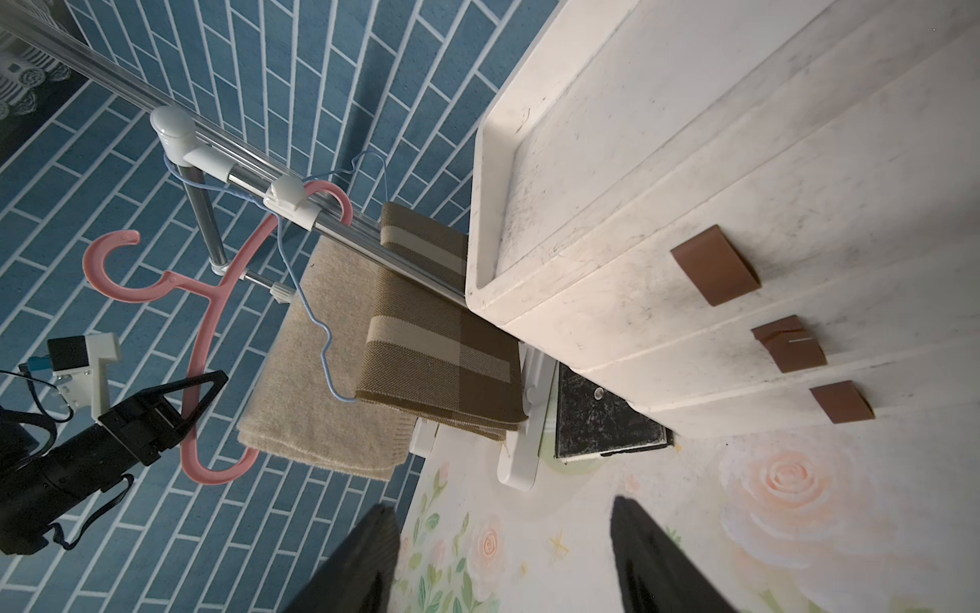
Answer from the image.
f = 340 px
sideways offset of the striped cloth at (440, 369) from fingertips (centimetres; positive means right)	-7
the black notebook at (600, 428) L-R distance from jaws (centimetres; count right as positive)	12
the black notebook at (600, 428) along-axis offset from the fingertips (centimetres)	24
